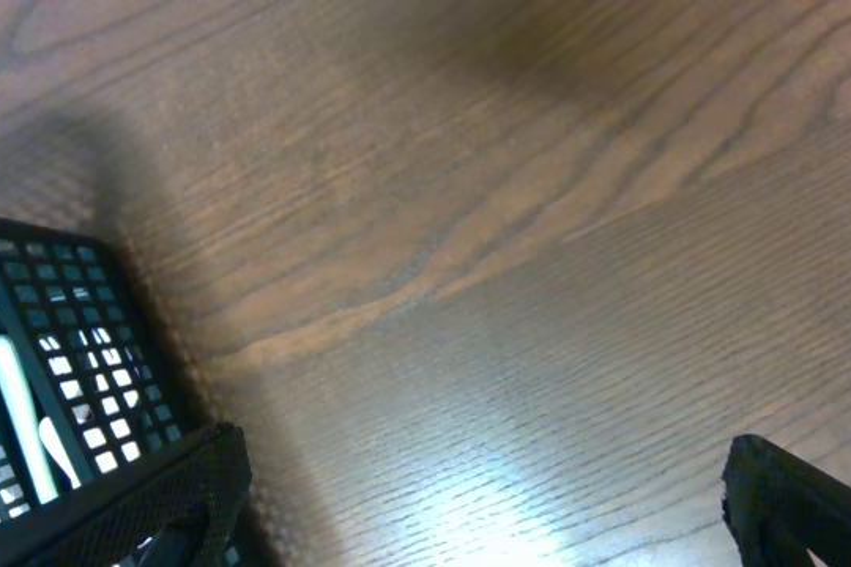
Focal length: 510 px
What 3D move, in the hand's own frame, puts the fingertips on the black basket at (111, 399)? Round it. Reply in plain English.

Measured from the fingertips in the tool frame, the black basket at (111, 399) lies 18 cm to the left, 8 cm down and 13 cm forward.

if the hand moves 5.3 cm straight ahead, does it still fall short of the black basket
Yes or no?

yes

